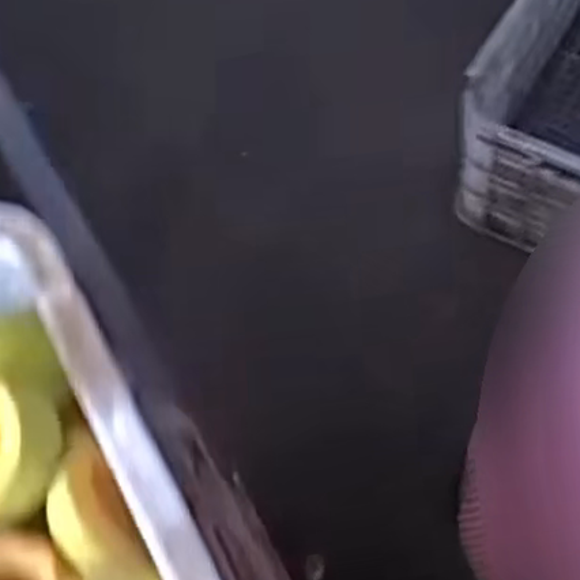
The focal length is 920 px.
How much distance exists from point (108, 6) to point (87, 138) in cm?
23.6

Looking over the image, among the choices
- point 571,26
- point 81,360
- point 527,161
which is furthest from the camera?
point 571,26

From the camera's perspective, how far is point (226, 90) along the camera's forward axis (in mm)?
1758

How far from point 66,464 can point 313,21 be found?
4.800 ft

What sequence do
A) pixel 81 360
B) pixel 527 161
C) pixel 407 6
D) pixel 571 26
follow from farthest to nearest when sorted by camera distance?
1. pixel 407 6
2. pixel 571 26
3. pixel 527 161
4. pixel 81 360

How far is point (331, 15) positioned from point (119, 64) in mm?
401

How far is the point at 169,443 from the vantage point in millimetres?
618

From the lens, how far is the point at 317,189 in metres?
1.911

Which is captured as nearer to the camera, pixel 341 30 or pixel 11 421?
pixel 11 421

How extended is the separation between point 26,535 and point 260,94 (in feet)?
4.770

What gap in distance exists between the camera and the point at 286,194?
6.194ft

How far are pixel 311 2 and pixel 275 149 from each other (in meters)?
0.278

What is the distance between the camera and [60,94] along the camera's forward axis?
166.7cm

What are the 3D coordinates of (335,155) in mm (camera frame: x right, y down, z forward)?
(93, -267, 1870)

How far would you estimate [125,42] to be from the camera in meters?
1.676

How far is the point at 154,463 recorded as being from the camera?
1.184 feet

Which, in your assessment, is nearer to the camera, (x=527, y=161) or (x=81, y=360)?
(x=81, y=360)

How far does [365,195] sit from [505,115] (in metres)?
0.566

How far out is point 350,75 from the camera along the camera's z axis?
1.759 meters

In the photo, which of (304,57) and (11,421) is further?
(304,57)

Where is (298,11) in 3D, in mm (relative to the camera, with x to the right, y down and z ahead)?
(18, -508, 1736)

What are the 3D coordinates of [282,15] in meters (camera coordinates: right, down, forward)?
(-0.012, -0.499, 1.731)

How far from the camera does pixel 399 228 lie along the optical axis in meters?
1.972
